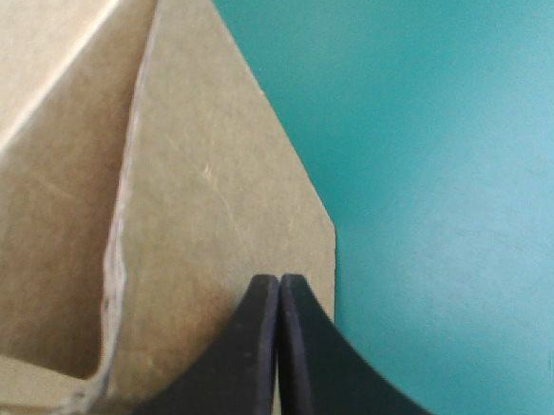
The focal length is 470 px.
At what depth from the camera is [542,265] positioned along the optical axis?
0.734 ft

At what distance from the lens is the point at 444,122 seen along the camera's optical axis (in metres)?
0.256

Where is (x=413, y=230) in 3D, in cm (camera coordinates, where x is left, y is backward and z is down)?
(-7.2, -25.0, 1.2)

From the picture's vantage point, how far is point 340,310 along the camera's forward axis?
25.3 centimetres

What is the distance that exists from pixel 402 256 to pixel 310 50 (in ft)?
0.464

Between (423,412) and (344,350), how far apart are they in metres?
0.020

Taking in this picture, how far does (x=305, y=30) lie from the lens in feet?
0.983

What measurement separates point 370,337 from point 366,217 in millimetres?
63

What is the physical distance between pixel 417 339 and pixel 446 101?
128 mm

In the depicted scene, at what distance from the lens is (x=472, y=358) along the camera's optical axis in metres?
0.225

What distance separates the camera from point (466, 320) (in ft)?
0.754

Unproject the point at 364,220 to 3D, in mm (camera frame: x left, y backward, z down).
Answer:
(-48, -261, 7)

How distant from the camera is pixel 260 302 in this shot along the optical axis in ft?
0.333

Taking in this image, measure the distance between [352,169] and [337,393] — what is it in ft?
0.682

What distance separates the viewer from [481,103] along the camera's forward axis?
25.1cm

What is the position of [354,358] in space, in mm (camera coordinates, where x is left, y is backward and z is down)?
(-13, -83, 26)

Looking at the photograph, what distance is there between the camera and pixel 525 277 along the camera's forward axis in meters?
0.225

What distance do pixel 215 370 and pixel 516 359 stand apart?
18.9 cm
